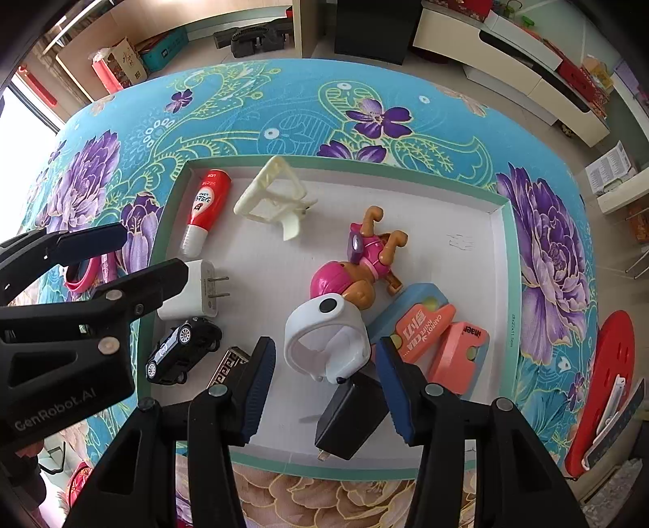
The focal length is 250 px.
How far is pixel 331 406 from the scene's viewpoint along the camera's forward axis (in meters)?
0.149

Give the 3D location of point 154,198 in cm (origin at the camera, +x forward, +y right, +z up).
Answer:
(20.2, -17.3, 8.3)

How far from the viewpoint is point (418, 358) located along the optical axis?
0.156 metres

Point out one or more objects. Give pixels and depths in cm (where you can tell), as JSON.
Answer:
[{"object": "black adapter", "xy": [348, 419], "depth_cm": 13.0}, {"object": "white plug charger", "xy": [198, 292], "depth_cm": 15.6}, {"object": "patterned gold case", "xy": [229, 361]}, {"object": "pink toy dog", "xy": [365, 259], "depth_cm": 16.2}, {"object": "red round stool", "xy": [609, 385]}, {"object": "black toy car", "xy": [183, 350], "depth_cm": 14.7}]

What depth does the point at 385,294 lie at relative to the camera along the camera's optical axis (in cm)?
17.9

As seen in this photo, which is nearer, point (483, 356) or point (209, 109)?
point (483, 356)

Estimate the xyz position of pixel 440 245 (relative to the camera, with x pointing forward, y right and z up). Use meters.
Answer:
(0.188, 0.096, 0.028)

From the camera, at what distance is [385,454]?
16.0 centimetres

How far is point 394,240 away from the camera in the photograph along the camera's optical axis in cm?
16.1

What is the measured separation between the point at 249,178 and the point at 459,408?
0.215 meters

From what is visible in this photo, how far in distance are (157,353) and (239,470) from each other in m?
0.119

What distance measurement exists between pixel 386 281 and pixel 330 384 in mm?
86

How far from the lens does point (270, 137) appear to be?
205 millimetres

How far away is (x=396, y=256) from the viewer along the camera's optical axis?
0.186 metres

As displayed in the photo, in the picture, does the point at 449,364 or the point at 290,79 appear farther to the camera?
the point at 290,79

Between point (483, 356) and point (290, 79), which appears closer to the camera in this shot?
point (483, 356)

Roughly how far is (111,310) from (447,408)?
0.399 ft

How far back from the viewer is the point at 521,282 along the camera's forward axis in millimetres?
153
